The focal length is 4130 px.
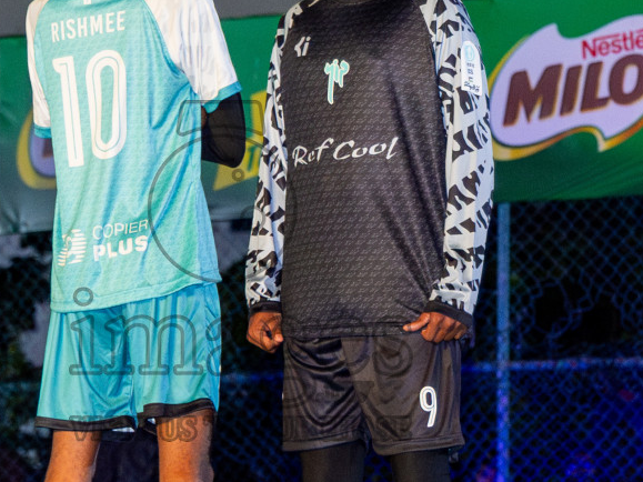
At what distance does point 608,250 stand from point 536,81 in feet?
9.55

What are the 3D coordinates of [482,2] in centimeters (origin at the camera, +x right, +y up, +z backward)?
(62, 91, -1589)

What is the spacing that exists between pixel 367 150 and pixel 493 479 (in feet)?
27.5

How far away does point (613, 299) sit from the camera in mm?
17995

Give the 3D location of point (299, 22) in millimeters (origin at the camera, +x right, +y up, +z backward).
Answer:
(-51, 501, -9489)

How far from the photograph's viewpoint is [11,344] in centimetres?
2047

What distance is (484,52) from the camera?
1586 cm

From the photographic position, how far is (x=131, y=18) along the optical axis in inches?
362

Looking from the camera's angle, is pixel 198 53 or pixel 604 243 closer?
pixel 198 53

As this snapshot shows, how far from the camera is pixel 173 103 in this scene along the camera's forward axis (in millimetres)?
9201

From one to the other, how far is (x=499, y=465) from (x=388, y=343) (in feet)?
19.8

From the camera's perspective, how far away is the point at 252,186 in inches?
630

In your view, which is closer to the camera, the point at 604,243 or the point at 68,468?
the point at 68,468

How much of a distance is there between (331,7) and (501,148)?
6323 millimetres

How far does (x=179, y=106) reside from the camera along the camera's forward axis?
922 cm

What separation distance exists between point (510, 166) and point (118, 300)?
6.81m

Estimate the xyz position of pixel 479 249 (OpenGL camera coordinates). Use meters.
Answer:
(0.34, -0.02, -8.93)

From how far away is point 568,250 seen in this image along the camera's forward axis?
18494mm

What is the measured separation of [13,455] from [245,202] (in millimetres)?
2836

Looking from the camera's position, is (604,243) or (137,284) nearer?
(137,284)

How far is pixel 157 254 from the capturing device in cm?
900
